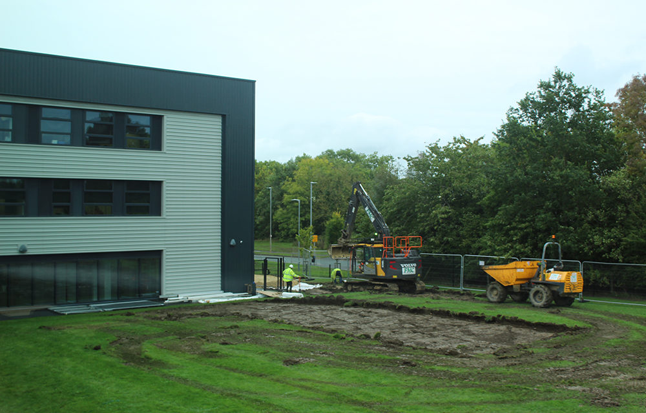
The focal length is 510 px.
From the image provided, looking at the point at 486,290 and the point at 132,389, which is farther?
the point at 486,290

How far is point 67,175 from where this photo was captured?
68.9 ft

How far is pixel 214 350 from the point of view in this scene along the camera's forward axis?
13242mm

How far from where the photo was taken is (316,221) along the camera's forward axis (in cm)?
7375

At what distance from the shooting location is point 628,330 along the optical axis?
16.1 metres

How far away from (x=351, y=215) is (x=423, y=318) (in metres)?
11.2

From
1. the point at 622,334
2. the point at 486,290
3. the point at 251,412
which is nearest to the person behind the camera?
the point at 251,412

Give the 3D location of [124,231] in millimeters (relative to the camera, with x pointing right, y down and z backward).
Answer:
(-8693, 1117, -22172)

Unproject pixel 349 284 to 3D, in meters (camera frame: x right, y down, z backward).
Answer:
(1.39, 4.17, -26.92)

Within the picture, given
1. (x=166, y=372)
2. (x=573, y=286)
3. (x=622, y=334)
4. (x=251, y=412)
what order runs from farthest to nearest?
(x=573, y=286) → (x=622, y=334) → (x=166, y=372) → (x=251, y=412)

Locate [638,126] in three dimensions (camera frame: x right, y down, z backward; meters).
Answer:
(17.34, -4.42, -27.84)

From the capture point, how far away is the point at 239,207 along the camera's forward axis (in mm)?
24906

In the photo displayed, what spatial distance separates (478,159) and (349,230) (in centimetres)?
1197

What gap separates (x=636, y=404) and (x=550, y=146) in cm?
1887

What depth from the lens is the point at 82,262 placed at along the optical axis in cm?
2131

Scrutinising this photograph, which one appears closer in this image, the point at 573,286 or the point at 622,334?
the point at 622,334

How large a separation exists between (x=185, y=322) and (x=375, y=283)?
11.6 metres

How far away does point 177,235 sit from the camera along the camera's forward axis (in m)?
23.4

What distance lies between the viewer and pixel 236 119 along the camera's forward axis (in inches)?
984

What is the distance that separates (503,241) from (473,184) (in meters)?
5.92

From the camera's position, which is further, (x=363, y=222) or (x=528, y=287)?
(x=363, y=222)

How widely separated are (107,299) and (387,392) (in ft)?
52.6

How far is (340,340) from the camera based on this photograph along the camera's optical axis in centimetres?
1462
